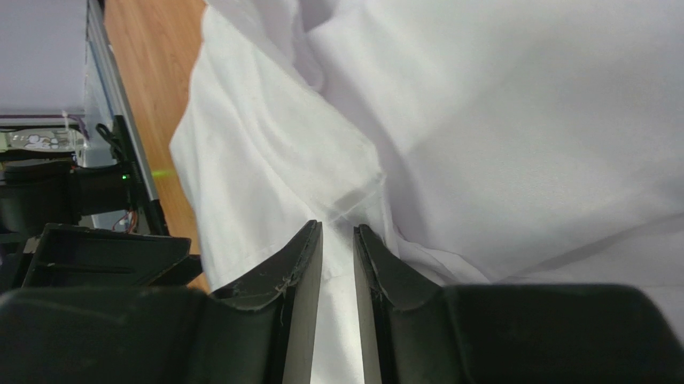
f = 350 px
**Question:** Out of the point at (x=182, y=193) and the point at (x=461, y=287), which is closer in?
**Answer:** The point at (x=461, y=287)

**Question:** Out of the point at (x=192, y=23) and the point at (x=238, y=46), which is closer in?
**Answer:** The point at (x=238, y=46)

**Question:** Out of the point at (x=232, y=114) and the point at (x=496, y=193), which is closer in?
**Answer:** The point at (x=496, y=193)

**Question:** Based on this photo, what's the distance between the point at (x=192, y=23) and the point at (x=287, y=56) (inches)? Roughly is fine.
**Answer:** 6 inches

**Question:** Find the depth of the point at (x=287, y=56). In inches, please. Roughly is fine.
**Answer:** 6 inches

**Question:** Give the 3D distance separating the point at (x=238, y=46) and the point at (x=496, y=193). In inches, please. Roughly is fine.
**Answer:** 6 inches

**Question:** Compute the norm of the vector from the point at (x=461, y=287) to the point at (x=232, y=114). In inches, please. Roughly is fine.
**Answer:** 8 inches

